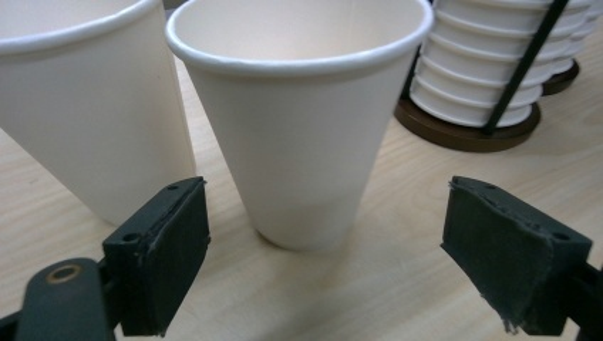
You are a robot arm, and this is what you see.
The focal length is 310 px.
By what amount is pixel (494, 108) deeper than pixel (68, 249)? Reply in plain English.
Pixel (494, 108) is farther from the camera than pixel (68, 249) by 33 millimeters.

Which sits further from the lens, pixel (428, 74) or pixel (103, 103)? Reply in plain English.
Comparing pixel (103, 103) with pixel (428, 74), the object at greater depth is pixel (428, 74).

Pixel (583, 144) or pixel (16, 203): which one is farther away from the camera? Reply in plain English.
Comparing how far pixel (583, 144) and pixel (16, 203) are from the camera, the farther is pixel (583, 144).

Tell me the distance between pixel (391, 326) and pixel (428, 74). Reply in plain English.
The straight-line distance between pixel (391, 326) and pixel (428, 74) is 155 millimeters.

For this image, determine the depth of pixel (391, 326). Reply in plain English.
From the look of it, pixel (391, 326) is 131 millimeters from the camera.

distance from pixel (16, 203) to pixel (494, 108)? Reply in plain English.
The distance separating pixel (16, 203) and pixel (494, 108) is roughly 288 millimeters.

